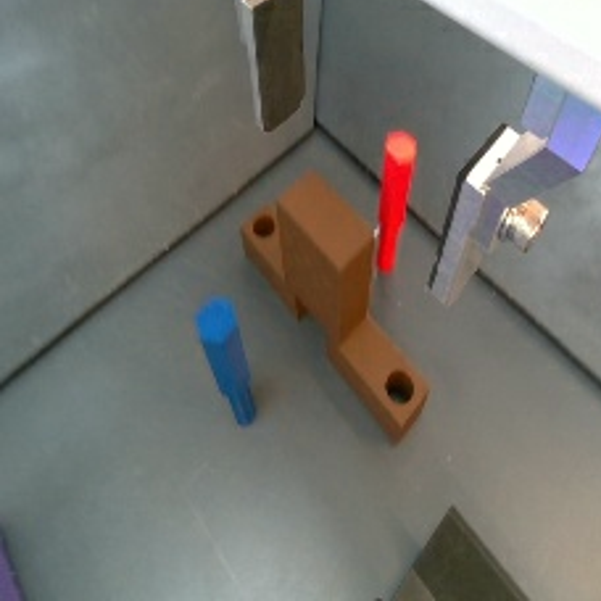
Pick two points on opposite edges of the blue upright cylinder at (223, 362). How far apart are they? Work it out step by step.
True size ≈ 1.9 cm
Endpoints: (211, 366), (244, 358)
Apparent size = √((244 - 211)² + (366 - 358)²) = 34 px
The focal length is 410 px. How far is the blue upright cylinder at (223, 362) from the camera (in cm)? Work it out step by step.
Depth = focal length × true size / apparent size = 410 × 1.9 / 34 = 22.9 cm
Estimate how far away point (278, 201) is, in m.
0.27
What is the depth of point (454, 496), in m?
0.28
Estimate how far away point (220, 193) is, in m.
0.39
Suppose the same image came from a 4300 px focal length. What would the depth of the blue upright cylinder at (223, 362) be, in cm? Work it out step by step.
Depth = focal length × true size / apparent size = 4300 × 1.9 / 34 = 240.3 cm
